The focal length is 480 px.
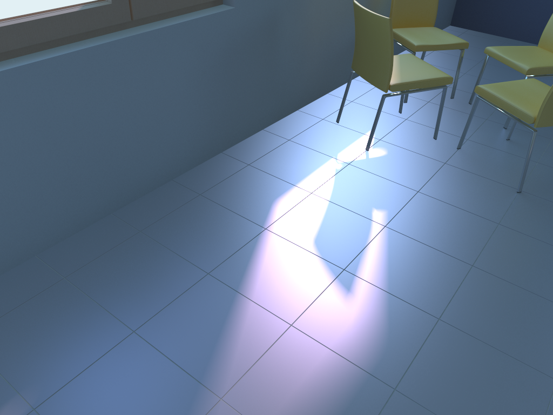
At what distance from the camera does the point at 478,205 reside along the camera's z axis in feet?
7.42

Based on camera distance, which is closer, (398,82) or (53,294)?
(53,294)

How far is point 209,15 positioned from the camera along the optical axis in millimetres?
2091

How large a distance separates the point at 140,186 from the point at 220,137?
20.8 inches

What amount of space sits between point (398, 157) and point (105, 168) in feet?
4.93

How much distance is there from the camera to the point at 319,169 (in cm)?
246

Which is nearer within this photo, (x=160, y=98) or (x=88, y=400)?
(x=88, y=400)

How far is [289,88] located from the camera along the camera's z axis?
111 inches

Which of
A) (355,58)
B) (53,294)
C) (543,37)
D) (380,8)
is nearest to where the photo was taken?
(53,294)

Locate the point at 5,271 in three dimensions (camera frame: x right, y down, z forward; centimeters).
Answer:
(-100, 24, 177)

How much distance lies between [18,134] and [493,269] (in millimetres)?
1820

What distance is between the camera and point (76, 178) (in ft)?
6.11

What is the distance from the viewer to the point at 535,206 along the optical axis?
7.45 ft

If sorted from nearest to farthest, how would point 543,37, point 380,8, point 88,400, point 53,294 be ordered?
point 88,400 < point 53,294 < point 543,37 < point 380,8

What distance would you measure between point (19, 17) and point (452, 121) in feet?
7.87

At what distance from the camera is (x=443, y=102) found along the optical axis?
103 inches

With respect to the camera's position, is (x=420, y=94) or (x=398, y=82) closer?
(x=398, y=82)

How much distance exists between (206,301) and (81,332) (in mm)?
418

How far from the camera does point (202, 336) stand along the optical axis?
158cm

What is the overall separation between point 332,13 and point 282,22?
516 millimetres

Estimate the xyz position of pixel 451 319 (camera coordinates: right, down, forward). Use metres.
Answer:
(0.62, 0.39, 1.69)

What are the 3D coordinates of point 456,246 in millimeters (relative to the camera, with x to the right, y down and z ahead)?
(757, 162, 2012)

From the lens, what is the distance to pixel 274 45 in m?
2.55
